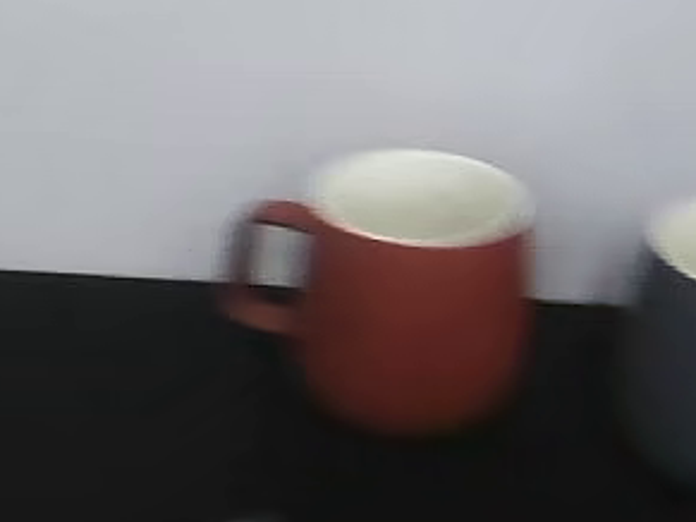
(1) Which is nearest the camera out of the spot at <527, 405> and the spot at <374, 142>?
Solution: The spot at <527, 405>
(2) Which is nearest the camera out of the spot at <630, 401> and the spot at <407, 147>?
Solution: The spot at <630, 401>
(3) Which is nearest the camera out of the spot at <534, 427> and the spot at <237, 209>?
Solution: The spot at <534, 427>
